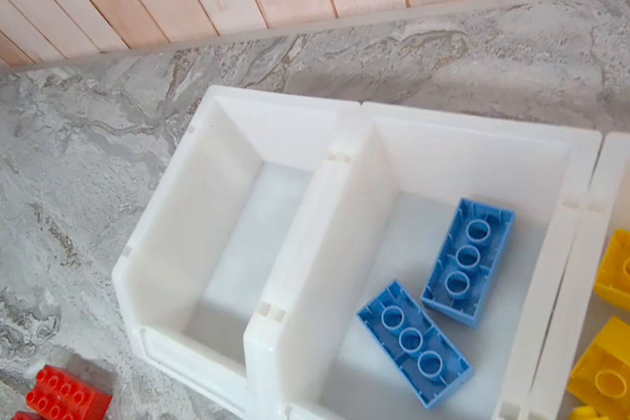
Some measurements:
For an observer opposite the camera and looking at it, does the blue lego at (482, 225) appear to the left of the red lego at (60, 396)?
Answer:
yes
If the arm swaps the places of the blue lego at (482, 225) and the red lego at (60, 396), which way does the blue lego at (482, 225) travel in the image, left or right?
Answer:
left
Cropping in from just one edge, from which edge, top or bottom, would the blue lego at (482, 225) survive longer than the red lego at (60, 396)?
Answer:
bottom
